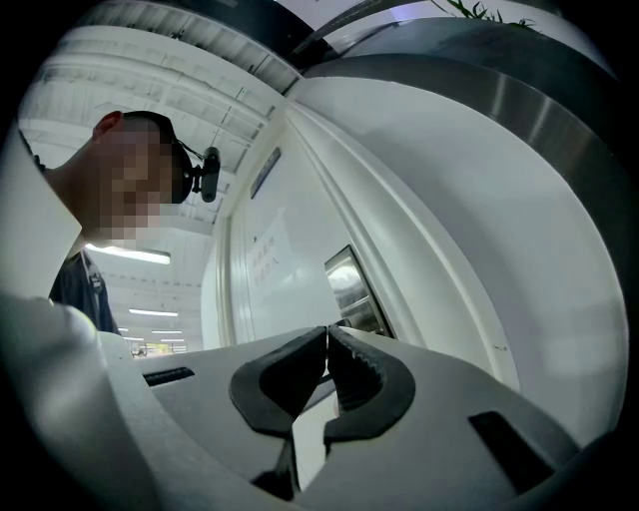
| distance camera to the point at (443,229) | 5.1 in |
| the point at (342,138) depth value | 10.1 in |
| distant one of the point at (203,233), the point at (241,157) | the point at (203,233) |
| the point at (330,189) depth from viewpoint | 11.4 in |
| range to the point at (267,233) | 20.9 in |
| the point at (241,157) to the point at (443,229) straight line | 63.0 in |
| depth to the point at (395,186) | 6.8 in |
